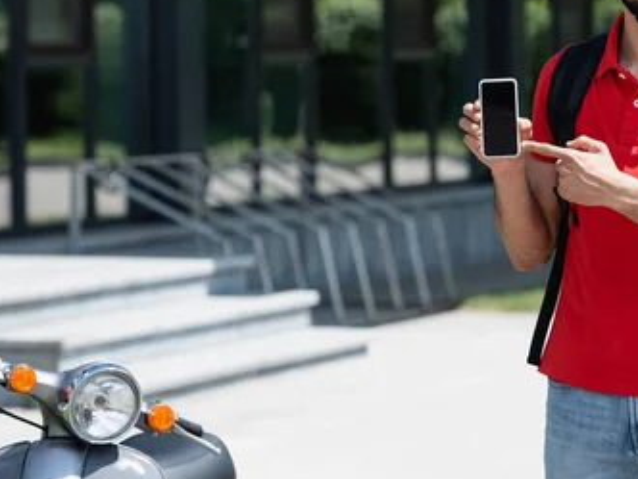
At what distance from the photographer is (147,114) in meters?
25.9

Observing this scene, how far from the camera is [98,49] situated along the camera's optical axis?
25.2 meters

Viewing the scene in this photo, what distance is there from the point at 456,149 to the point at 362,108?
2.70 metres

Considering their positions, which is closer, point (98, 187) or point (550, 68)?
point (550, 68)

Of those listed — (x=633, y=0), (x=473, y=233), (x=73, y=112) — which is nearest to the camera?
(x=633, y=0)

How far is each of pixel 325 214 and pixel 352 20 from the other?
3.20 m

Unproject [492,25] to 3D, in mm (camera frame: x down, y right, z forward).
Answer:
(-2041, 1663, 33550)

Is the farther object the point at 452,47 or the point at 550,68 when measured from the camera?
the point at 452,47

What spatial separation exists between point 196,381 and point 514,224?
11.7m

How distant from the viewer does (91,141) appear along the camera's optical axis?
24.9m

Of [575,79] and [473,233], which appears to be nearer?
[575,79]

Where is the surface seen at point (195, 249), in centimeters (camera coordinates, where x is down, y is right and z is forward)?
(7, -87, 2481)

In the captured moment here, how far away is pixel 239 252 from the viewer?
25.1 meters

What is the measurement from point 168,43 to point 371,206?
282 cm

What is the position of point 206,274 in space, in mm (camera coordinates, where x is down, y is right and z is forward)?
(203, -661, 20685)

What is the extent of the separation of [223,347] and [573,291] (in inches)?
509

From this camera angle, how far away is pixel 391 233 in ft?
94.9

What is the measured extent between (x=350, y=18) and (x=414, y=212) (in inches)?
69.2

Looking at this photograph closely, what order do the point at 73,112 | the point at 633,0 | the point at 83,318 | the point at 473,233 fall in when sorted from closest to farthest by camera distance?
the point at 633,0 → the point at 83,318 → the point at 73,112 → the point at 473,233

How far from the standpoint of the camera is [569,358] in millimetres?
6669

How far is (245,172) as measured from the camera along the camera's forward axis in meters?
27.2

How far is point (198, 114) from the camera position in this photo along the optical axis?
26260 mm

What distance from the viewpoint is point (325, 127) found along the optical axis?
96.6 ft
